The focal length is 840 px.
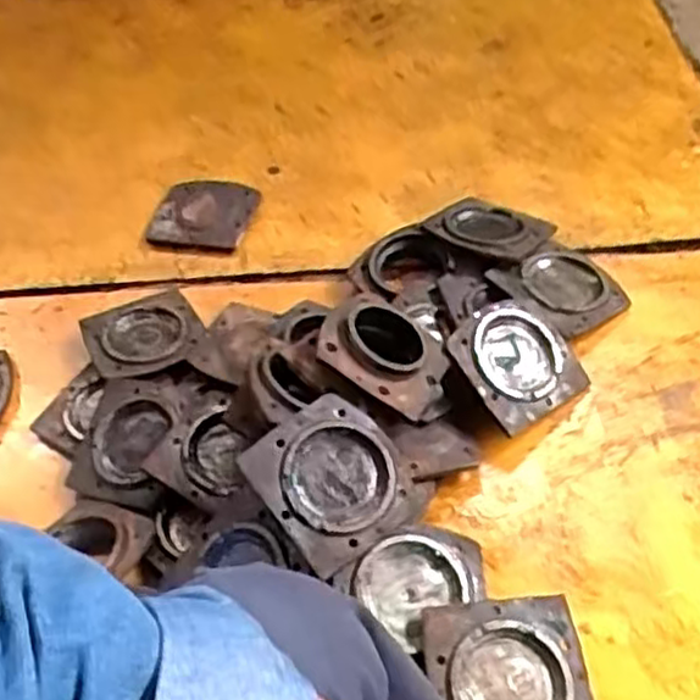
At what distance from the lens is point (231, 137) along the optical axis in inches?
90.37

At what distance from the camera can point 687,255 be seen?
1282mm

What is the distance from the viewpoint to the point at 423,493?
1010 mm

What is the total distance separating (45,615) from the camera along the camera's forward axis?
0.282m

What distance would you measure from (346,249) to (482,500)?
72.2 cm

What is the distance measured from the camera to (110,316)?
56.39 inches

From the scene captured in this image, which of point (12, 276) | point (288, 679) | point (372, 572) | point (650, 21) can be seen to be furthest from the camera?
point (650, 21)

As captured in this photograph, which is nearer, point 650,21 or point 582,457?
point 582,457

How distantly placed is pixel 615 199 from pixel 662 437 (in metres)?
0.545

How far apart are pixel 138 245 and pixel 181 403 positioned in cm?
71.5

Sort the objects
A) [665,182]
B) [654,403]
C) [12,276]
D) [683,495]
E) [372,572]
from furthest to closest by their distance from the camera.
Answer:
1. [12,276]
2. [665,182]
3. [654,403]
4. [683,495]
5. [372,572]

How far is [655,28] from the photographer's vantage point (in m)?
1.980

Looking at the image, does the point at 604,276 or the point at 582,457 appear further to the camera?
the point at 604,276

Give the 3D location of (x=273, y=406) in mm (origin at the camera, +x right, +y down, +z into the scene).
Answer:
(-90, 67, 989)

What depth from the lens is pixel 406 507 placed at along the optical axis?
3.023 ft

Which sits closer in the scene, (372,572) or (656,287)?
(372,572)

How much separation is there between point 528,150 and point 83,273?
91.2cm

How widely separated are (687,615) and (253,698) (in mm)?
716

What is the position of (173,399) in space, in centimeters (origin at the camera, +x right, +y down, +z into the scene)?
(-25.0, 7.0, 118.4)

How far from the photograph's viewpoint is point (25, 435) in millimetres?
1324

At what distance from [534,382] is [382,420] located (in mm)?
241

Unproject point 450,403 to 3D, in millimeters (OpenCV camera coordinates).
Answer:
(130, 69, 1081)

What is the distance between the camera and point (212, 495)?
103.1cm
